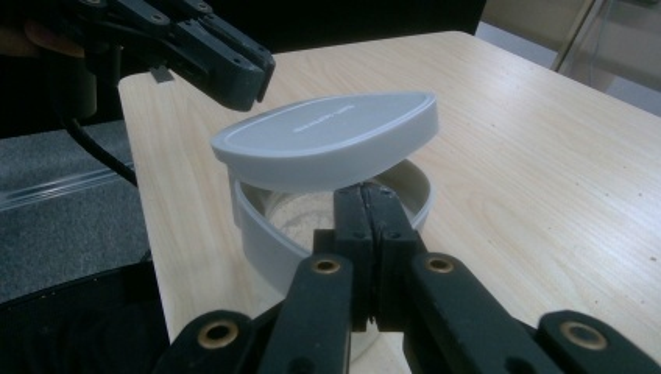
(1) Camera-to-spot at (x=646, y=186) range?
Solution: approximately 0.323 m
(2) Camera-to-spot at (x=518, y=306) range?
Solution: approximately 0.220 m
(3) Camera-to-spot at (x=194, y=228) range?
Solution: approximately 0.251 m
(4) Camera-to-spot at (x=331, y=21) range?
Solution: approximately 0.957 m
